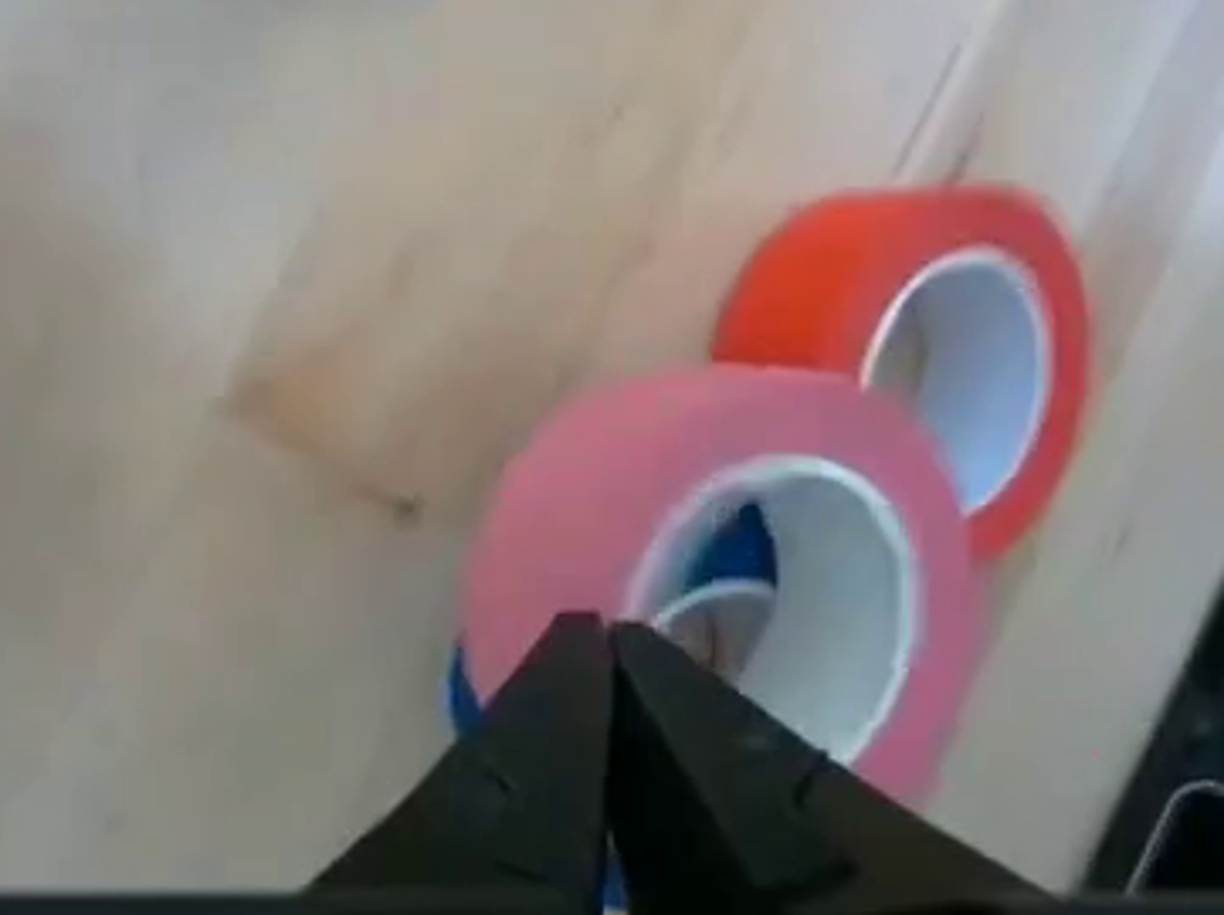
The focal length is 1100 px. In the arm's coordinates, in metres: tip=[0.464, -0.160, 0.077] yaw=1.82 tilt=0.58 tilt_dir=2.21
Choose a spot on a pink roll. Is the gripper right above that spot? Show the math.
Pink roll: pixel (751, 581)
Going straight down, the gripper lands at: (375, 564)
Gap right in the picture ≈ 0.043 m
Gap up in the picture ≈ -0.002 m
Picture right, in the arm's axes = (cos(yaw), sin(yaw)) = (cos(1.82), sin(1.82)) = (-0.247, 0.969)
Picture up, in the arm's axes = (-sin(yaw), cos(yaw)) = (-0.969, -0.247)
Move = gap right × picture right + gap up × picture up = 0.043 × (-0.247, 0.969) + (-0.002) × (-0.969, -0.247) = (-0.009, 0.042) m
Target = tip + move = (0.464, -0.160) + (-0.009, 0.042) = (0.455, -0.118) m
Length of the move = √((-0.009)² + 0.042²) = 0.043 m
Lined up (within 0.02 m)? 0.043 ≥ 0.02, so no
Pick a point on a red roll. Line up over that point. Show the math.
Red roll: pixel (927, 347)
Going straight down, the gripper lands at: (375, 564)
Gap right in the picture ≈ 0.102 m
Gap up in the picture ≈ 0.029 m
Picture right, in the arm's axes = (cos(yaw), sin(yaw)) = (cos(1.82), sin(1.82)) = (-0.247, 0.969)
Picture up, in the arm's axes = (-sin(yaw), cos(yaw)) = (-0.969, -0.247)
Move = gap right × picture right + gap up × picture up = 0.102 × (-0.247, 0.969) + 0.029 × (-0.969, -0.247) = (-0.053, 0.092) m
Target = tip + move = (0.464, -0.160) + (-0.053, 0.092) = (0.411, -0.068) m
Length of the move = √((-0.053)² + 0.092²) = 0.106 m
Lined up already (within 0.02 m)? 0.106 ≥ 0.02, so no
